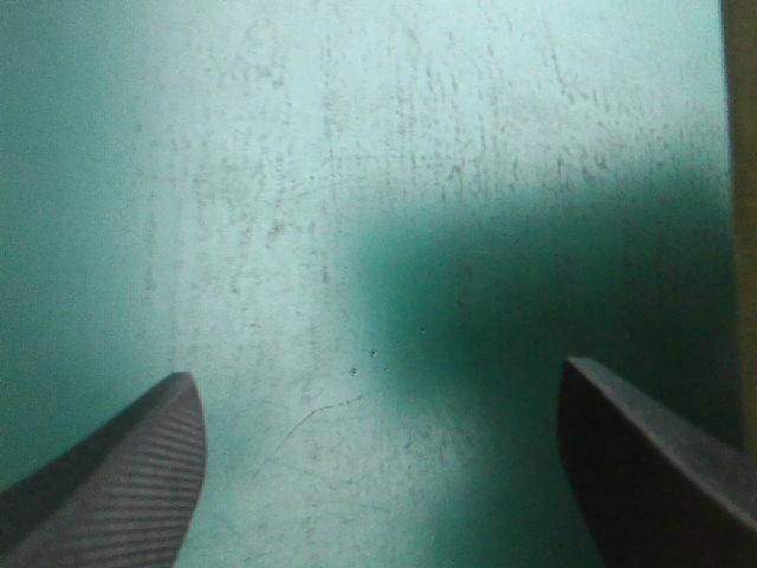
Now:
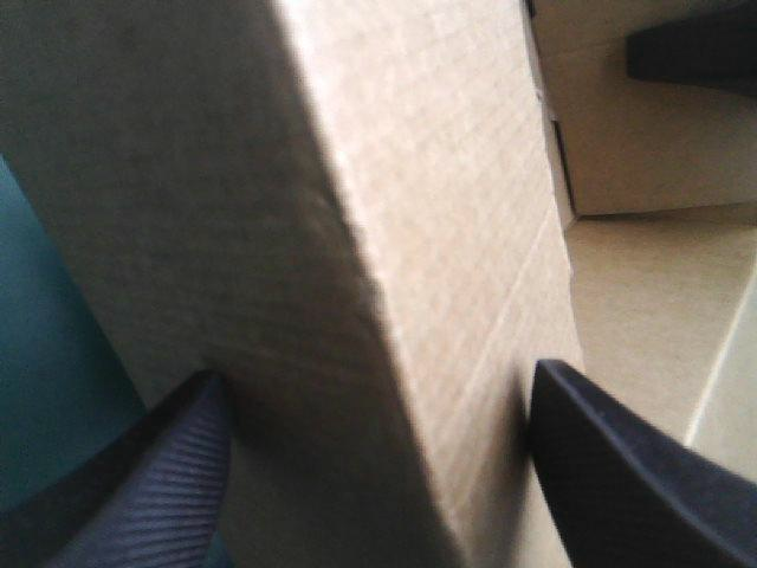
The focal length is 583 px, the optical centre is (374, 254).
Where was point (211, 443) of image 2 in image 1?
on the gripper
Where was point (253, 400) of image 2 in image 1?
moved
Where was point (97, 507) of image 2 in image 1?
on the gripper
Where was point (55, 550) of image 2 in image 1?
on the gripper
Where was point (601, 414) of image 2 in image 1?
on the gripper
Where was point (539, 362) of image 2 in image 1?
on the gripper
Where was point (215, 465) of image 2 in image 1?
on the gripper
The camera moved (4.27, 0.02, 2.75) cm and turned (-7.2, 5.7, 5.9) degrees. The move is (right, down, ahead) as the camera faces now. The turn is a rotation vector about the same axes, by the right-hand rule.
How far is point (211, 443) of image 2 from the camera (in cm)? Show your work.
Same point in image 1: it moves with the camera, so can't triangulate
Estimated depth: about 10.6 cm
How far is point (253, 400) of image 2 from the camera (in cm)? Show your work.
Same point in image 1: it moved, so can't triangulate
Estimated depth: about 11.3 cm
